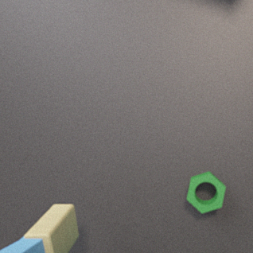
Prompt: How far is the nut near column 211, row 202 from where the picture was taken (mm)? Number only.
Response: 106

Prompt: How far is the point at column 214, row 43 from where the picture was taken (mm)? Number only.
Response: 116

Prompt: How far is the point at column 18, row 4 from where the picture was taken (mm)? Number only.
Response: 149

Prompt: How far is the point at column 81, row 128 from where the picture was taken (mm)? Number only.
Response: 134

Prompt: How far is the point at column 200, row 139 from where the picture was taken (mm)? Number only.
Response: 115

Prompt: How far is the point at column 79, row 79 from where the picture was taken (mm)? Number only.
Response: 136

